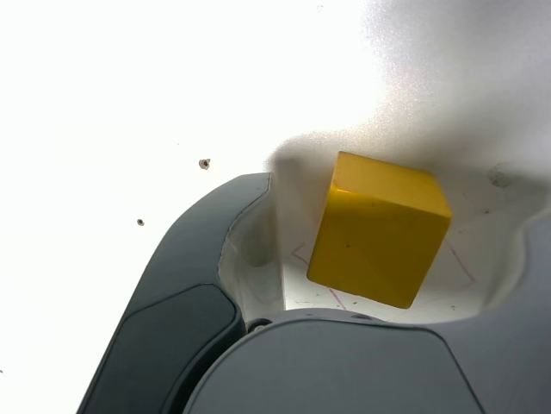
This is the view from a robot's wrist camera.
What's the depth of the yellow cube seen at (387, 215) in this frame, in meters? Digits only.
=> 0.109
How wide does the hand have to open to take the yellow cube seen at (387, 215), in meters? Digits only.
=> 0.039
